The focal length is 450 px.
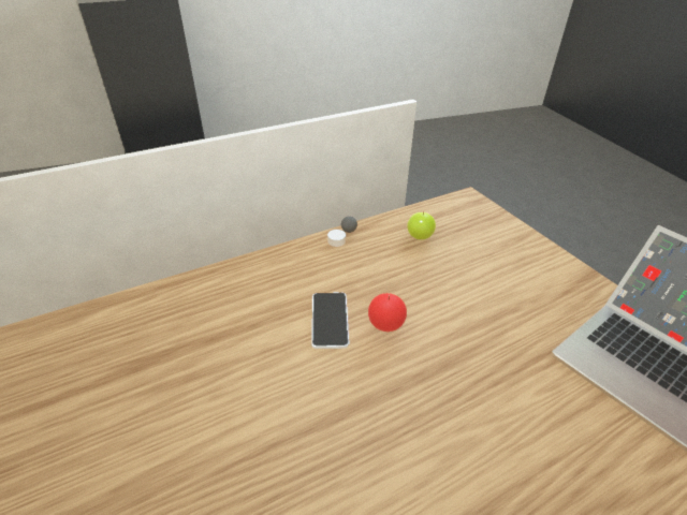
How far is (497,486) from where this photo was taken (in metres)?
0.662

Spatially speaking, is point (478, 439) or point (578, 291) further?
point (578, 291)

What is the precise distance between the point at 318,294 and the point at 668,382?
2.206 ft

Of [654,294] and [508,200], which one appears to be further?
[508,200]

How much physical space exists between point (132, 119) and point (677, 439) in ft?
8.223

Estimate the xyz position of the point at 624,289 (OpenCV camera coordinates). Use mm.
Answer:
(579, 65, 920)

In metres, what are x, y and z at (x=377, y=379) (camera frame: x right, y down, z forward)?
(0.061, 0.221, 0.807)

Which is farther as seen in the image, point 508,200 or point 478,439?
point 508,200

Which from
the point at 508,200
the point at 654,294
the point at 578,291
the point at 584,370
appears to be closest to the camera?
the point at 584,370

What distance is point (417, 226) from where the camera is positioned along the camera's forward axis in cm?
109.8

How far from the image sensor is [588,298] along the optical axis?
97.8 cm

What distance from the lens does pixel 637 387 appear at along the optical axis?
786 millimetres

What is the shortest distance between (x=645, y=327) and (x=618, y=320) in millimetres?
49

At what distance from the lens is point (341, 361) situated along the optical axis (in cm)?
83.8

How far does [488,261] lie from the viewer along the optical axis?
1.075 m

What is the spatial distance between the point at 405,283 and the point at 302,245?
0.920 ft

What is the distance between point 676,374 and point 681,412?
84 mm

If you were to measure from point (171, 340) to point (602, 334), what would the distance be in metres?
0.850

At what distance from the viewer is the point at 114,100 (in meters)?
2.232

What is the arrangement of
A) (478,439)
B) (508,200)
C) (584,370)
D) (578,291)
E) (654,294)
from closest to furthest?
(478,439) → (584,370) → (654,294) → (578,291) → (508,200)

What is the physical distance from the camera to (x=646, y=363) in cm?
82.8

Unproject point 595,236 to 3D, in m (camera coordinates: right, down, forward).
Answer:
(1.306, -0.109, 2.311)

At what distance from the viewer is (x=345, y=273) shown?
1.034 meters
